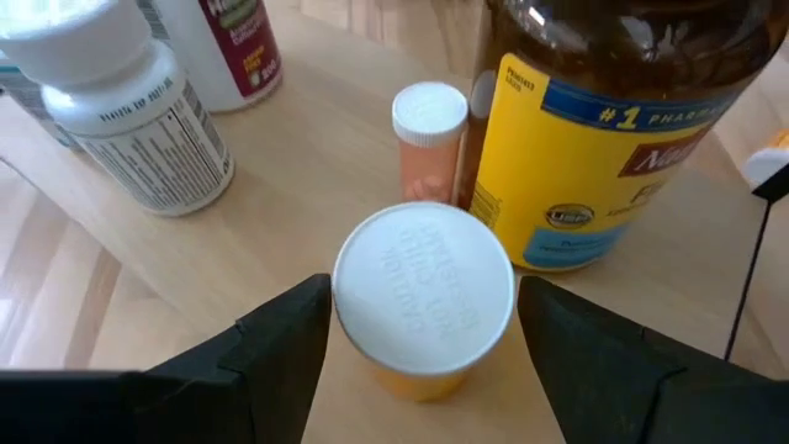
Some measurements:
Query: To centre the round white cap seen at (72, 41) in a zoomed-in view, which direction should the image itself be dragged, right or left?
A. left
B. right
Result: B
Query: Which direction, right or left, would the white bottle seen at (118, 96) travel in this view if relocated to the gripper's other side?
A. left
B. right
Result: B
